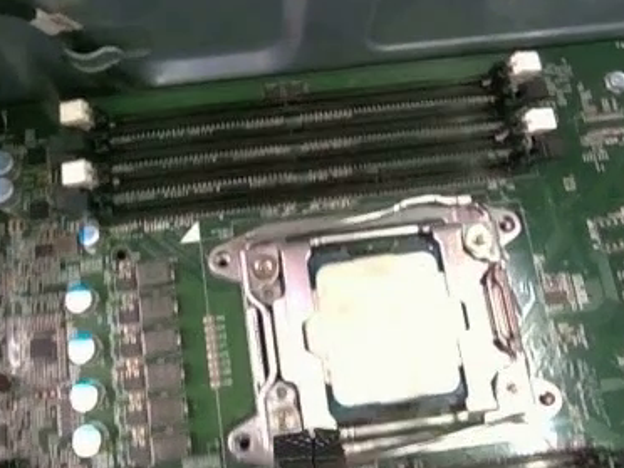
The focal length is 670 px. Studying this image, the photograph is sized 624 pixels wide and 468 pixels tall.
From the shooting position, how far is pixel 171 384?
0.197 m

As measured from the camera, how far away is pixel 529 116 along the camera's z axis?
215mm

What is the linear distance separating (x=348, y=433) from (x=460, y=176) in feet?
0.297

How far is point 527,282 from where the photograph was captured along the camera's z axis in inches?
8.70

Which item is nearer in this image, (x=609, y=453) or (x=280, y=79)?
(x=609, y=453)

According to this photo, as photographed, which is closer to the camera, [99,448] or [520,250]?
[99,448]

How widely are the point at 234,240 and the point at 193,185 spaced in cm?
2.3

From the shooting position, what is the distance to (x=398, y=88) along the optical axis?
0.229 metres

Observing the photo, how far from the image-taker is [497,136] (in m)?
0.226

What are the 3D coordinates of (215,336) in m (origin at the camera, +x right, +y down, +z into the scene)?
(-0.030, 0.032, 0.207)

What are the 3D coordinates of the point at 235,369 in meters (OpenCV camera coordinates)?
(-0.024, 0.042, 0.206)

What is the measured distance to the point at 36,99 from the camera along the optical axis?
219 mm

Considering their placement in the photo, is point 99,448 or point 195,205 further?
point 195,205

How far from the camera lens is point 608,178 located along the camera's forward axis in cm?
23.2

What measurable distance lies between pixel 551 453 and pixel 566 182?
0.088 metres

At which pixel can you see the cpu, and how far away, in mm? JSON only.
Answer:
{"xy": [386, 327], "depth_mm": 205}

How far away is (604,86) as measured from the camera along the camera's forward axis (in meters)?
0.241
